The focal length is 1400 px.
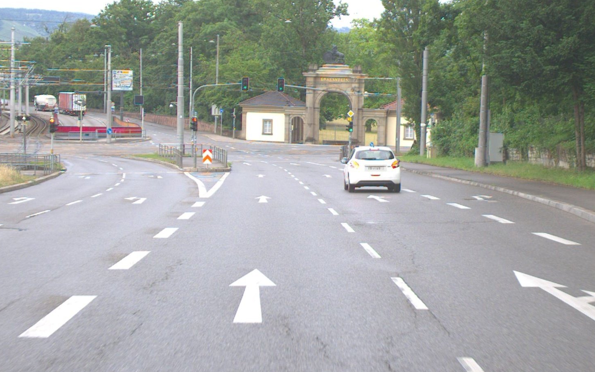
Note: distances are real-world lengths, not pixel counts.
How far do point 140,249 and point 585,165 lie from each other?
3745cm

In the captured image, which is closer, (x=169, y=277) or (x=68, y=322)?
(x=68, y=322)

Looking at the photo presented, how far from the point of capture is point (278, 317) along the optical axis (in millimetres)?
12892

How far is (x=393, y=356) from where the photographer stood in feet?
34.3

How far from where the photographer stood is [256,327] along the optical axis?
12.1 m

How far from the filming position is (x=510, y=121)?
7812 centimetres

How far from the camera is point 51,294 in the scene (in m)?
14.9

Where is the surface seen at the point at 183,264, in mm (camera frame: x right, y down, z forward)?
(-1500, 1018, 18454)

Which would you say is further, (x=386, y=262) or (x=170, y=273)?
(x=386, y=262)

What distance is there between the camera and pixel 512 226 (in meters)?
28.0

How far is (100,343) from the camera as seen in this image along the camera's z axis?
36.2ft

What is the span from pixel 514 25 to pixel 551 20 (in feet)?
7.61

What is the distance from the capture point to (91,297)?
1460 cm

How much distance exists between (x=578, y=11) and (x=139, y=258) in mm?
33870

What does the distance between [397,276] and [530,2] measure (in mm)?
34432

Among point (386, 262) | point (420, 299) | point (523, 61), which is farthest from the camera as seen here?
point (523, 61)

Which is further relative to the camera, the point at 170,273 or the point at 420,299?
the point at 170,273

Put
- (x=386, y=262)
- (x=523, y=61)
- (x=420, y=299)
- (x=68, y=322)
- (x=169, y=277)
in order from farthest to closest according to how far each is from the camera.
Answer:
(x=523, y=61) > (x=386, y=262) > (x=169, y=277) > (x=420, y=299) > (x=68, y=322)

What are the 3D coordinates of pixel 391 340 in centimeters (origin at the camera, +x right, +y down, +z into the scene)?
(75, 124, 1130)

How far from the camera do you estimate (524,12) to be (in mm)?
50161

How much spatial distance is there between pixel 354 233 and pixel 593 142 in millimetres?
27317

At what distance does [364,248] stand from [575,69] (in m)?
30.6

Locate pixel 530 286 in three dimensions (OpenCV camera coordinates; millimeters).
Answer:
(2619, 1125, 15737)
